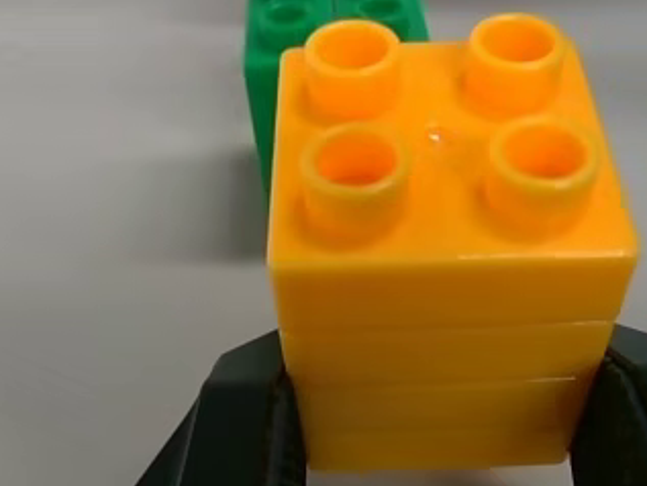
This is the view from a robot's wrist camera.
[request] Distance of pixel column 405, row 29 from the lens?
[reply] Looks like 154mm.
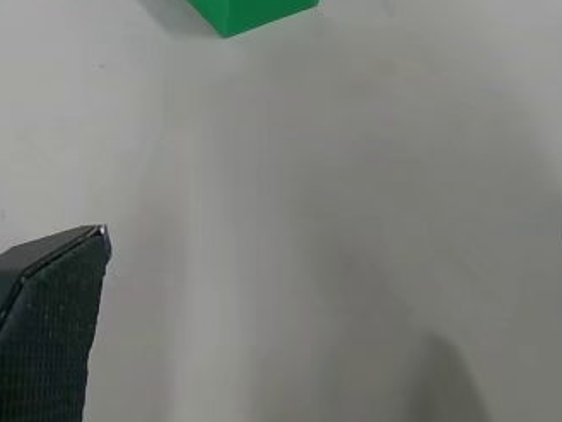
[request] Distance of pixel column 395, row 64 from the lens?
[reply] Looks like 178mm.
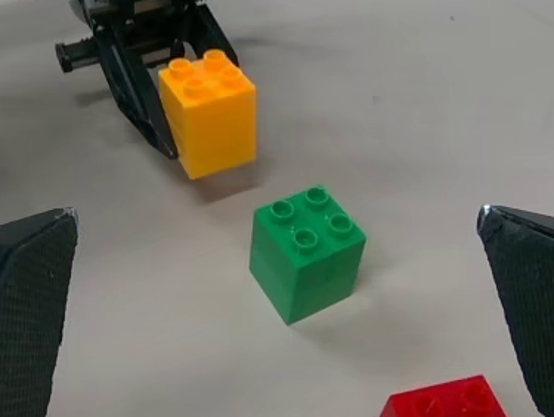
[request] Distance of pixel column 284, row 305 from the lens?
[reply] Looks like 223mm.
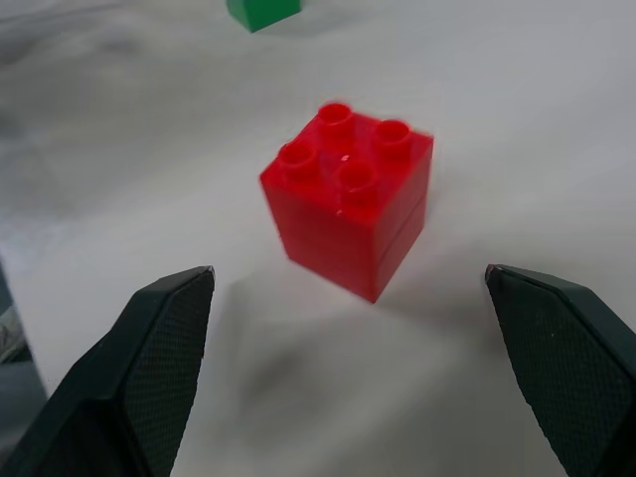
[request] Distance of pixel column 304, row 396 from the lens?
[reply] Looks like 95mm.
